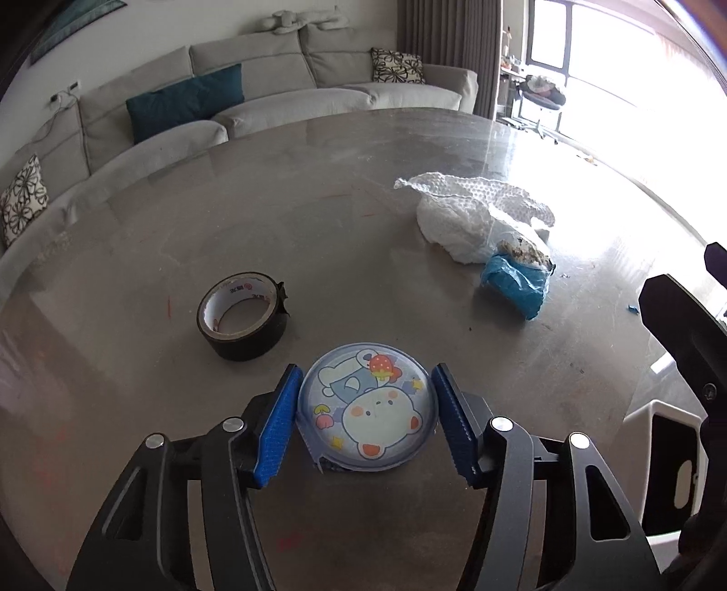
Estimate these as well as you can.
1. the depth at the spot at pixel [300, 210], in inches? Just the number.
9.4
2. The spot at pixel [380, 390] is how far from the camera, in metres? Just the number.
0.104
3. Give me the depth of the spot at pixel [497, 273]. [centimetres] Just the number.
15.0
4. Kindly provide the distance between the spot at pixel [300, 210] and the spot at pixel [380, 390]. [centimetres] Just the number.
19.0
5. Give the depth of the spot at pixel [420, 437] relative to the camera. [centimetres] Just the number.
9.5
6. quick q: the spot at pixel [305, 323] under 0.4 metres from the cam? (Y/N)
Y.
